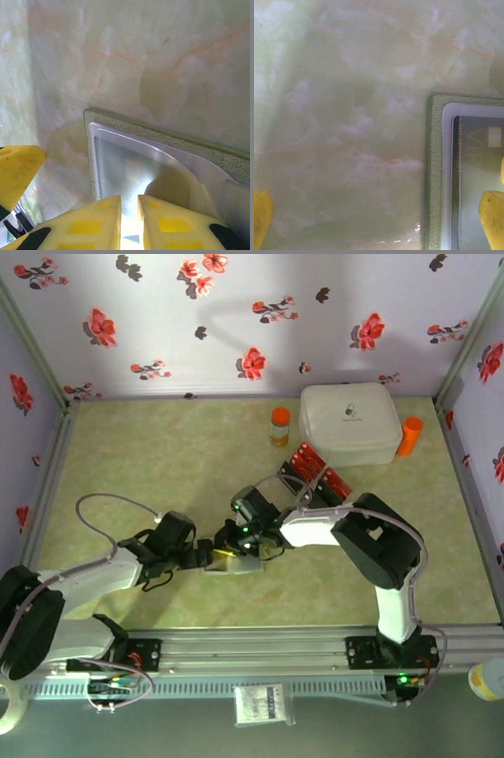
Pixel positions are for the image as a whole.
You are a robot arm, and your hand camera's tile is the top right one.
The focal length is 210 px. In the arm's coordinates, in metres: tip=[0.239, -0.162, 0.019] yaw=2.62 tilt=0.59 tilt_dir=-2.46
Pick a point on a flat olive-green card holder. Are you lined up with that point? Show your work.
Flat olive-green card holder: at (432, 166)
Where the gripper would land: (370, 183)
Offset right in the picture ≈ 0.034 m
Offset up in the picture ≈ 0.008 m
Picture right, in the arm's axes = (cos(yaw), sin(yaw)) = (cos(2.62), sin(2.62)) = (-0.867, 0.498)
Picture up, in the arm's axes = (-sin(yaw), cos(yaw)) = (-0.498, -0.867)
Move = offset right * picture right + offset up * picture up = 0.034 * (-0.867, 0.498) + 0.008 * (-0.498, -0.867) = (-0.033, 0.010) m
Goal = tip + move = (0.239, -0.162) + (-0.033, 0.010) = (0.206, -0.152) m
Length of the move = sqrt((-0.033)^2 + 0.010^2) = 0.034 m
Lined up (within 0.02 m)? 0.034 >= 0.02, so no
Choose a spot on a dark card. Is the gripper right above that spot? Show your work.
Dark card: at (484, 150)
Where the gripper would land: (370, 183)
Offset right in the picture ≈ 0.066 m
Offset up in the picture ≈ 0.016 m
Picture right, in the arm's axes = (cos(yaw), sin(yaw)) = (cos(2.62), sin(2.62)) = (-0.867, 0.498)
Picture up, in the arm's axes = (-sin(yaw), cos(yaw)) = (-0.498, -0.867)
Move = offset right * picture right + offset up * picture up = 0.066 * (-0.867, 0.498) + 0.016 * (-0.498, -0.867) = (-0.065, 0.019) m
Goal = tip + move = (0.239, -0.162) + (-0.065, 0.019) = (0.174, -0.143) m
Length of the move = sqrt((-0.065)^2 + 0.019^2) = 0.068 m
Lined up (within 0.02 m)? 0.068 >= 0.02, so no
